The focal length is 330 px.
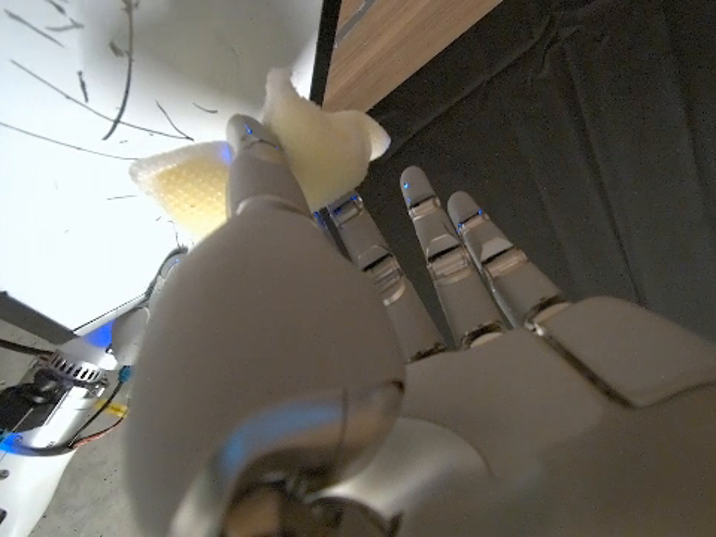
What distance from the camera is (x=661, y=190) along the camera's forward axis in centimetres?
41.6

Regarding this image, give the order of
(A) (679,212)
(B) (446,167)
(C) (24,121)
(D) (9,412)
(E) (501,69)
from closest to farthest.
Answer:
(C) (24,121), (D) (9,412), (A) (679,212), (E) (501,69), (B) (446,167)

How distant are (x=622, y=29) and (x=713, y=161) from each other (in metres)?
0.186

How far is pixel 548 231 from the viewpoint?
531 millimetres

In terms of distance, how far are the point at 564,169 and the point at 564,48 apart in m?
0.148

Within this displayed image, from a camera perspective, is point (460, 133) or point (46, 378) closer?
point (46, 378)

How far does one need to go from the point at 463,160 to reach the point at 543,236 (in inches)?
7.32

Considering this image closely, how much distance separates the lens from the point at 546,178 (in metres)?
0.505

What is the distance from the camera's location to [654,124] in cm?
39.8

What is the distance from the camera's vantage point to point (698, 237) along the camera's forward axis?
40.6 cm

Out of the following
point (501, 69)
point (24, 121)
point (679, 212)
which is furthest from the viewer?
point (501, 69)

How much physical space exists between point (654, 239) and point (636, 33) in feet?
0.806

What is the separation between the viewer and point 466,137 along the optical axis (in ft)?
1.882

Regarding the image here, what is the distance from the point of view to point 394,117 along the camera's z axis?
654 mm

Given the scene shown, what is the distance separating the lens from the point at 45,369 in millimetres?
244

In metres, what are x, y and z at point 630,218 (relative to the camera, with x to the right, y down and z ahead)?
(0.395, -0.067, 0.451)

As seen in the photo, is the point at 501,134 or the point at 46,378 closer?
the point at 46,378

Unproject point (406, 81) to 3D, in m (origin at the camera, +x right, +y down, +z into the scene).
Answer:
(0.092, -0.319, 0.618)

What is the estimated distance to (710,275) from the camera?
41.0cm

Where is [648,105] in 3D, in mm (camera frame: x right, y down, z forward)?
(368, -190, 395)

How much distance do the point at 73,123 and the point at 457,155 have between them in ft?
1.770

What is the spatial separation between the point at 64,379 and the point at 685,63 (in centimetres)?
66.6

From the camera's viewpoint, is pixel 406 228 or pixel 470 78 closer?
pixel 470 78
